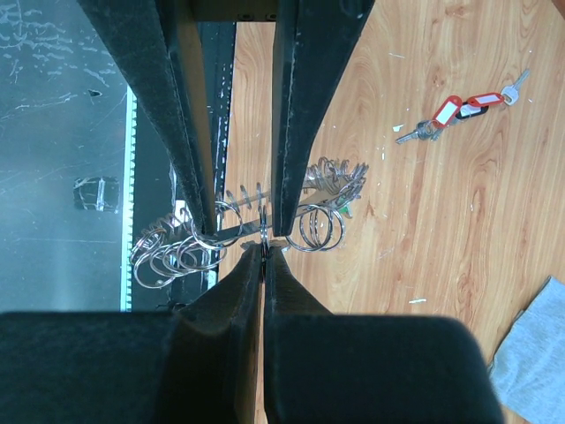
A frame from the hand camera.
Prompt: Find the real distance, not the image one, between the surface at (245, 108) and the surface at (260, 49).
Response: 7.6cm

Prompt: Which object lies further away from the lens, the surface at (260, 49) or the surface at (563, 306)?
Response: the surface at (563, 306)

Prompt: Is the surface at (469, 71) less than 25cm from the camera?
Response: no

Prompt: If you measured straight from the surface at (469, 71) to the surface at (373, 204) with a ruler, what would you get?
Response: 22.0cm

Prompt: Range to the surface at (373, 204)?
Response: 48.0cm

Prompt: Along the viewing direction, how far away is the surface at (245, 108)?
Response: 44.9cm

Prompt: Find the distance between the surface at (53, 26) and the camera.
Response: 41.6cm

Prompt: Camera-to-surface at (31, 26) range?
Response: 41.4cm

